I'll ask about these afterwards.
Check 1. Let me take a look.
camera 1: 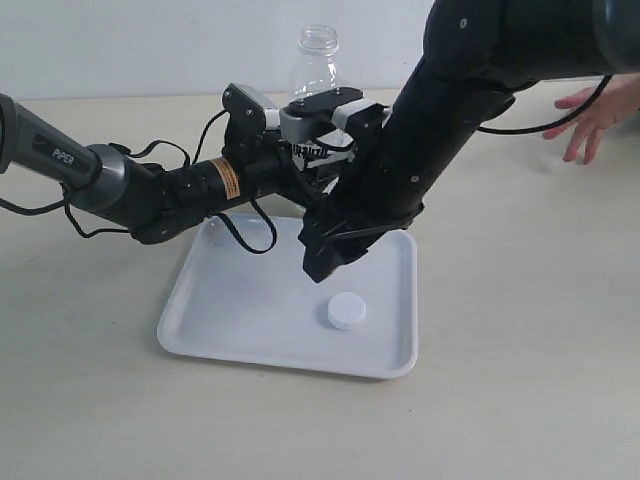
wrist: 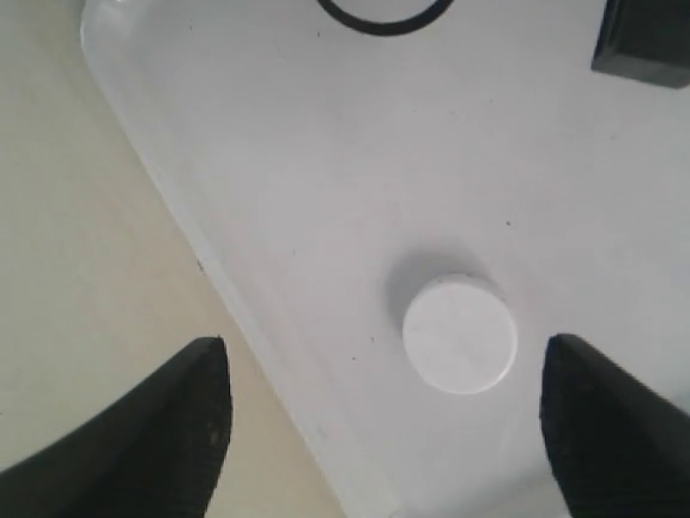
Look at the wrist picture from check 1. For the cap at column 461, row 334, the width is 41 millimetres.
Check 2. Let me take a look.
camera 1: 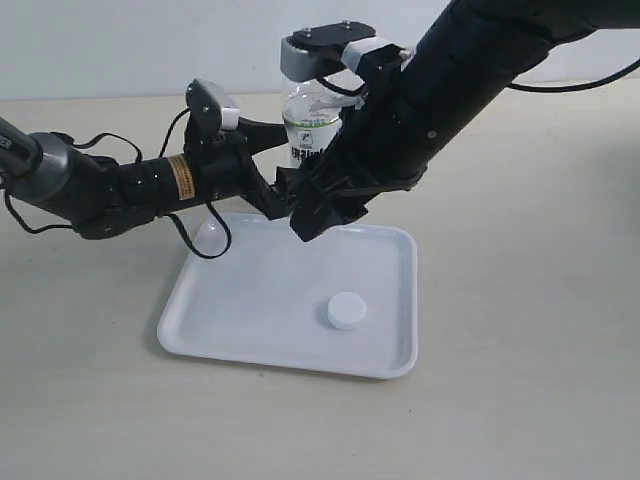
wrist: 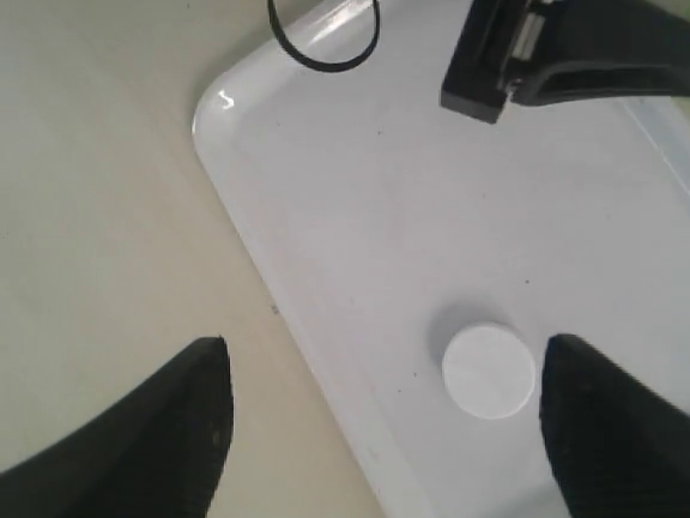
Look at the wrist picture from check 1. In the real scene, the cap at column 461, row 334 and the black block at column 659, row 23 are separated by 134 millimetres, point to point.
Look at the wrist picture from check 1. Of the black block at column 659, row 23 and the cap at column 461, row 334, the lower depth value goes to the black block.
